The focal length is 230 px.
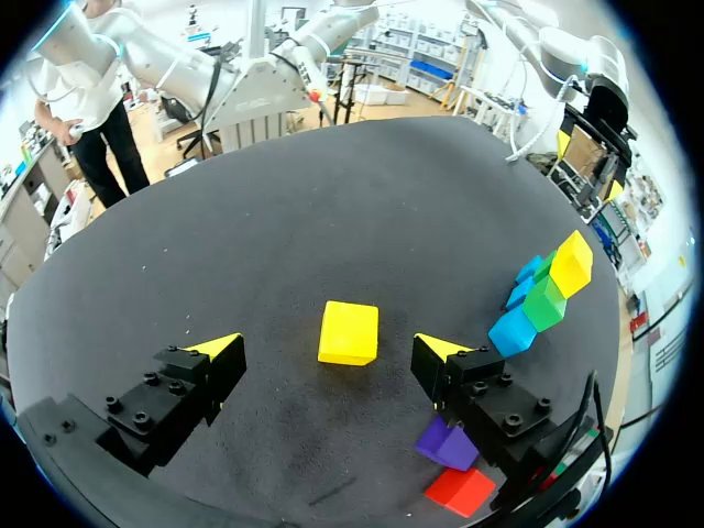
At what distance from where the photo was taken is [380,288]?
0.173m

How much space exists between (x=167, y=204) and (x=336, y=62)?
1.393 m

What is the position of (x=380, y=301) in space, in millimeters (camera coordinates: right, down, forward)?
(32, 34, 166)

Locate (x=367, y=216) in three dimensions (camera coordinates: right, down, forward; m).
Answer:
(0.029, -0.037, 0.215)

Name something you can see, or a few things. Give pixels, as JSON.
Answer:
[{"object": "purple cube", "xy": [444, 443]}]

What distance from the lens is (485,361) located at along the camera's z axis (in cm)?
6.2

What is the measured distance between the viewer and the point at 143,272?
14.8cm

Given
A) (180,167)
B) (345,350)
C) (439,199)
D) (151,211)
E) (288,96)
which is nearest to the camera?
(345,350)

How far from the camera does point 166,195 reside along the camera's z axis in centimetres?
20.1

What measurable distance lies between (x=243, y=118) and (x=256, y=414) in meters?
0.572

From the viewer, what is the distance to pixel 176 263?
6.27 inches

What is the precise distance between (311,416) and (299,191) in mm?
194

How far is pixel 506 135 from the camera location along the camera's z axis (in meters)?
2.364

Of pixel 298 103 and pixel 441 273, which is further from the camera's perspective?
pixel 298 103

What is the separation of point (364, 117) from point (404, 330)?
8.695 feet

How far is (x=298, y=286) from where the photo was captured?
0.165 m

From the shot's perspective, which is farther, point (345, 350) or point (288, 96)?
point (288, 96)

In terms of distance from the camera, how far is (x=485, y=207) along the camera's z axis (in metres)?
0.260
